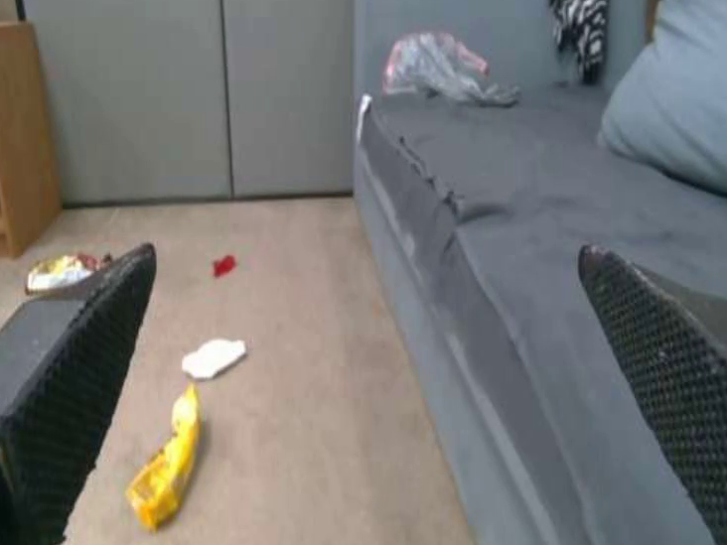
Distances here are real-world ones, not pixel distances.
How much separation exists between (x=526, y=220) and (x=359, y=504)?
0.374 m

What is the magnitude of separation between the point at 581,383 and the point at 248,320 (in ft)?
2.555

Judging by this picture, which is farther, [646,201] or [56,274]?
[56,274]

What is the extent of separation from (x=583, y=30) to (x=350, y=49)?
26.97 inches

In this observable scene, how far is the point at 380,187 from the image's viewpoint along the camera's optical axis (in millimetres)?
1064

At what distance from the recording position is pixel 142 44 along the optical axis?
56.30 inches

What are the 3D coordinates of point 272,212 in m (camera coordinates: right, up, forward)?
(-0.292, 0.142, 1.518)

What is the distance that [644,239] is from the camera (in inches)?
23.53

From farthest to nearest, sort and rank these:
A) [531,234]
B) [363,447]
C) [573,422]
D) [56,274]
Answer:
[56,274] > [363,447] > [531,234] > [573,422]

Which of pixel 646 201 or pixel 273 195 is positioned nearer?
pixel 646 201

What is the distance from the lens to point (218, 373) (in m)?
0.910

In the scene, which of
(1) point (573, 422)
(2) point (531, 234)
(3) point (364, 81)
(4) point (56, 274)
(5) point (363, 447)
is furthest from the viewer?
(3) point (364, 81)

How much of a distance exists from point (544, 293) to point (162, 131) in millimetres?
1398

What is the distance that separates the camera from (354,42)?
5.129 ft

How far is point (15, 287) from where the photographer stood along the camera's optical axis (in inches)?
45.06

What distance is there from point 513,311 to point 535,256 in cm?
7.9

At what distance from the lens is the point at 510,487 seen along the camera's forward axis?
20.60 inches

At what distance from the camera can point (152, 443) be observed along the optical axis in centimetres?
76.0

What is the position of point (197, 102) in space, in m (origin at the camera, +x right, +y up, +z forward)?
(-0.546, 0.416, 1.528)

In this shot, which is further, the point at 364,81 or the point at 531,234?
the point at 364,81

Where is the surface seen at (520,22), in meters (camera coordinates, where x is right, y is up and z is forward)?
(0.462, 0.557, 1.445)

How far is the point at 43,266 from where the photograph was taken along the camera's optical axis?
3.918 feet

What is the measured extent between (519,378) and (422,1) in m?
1.130
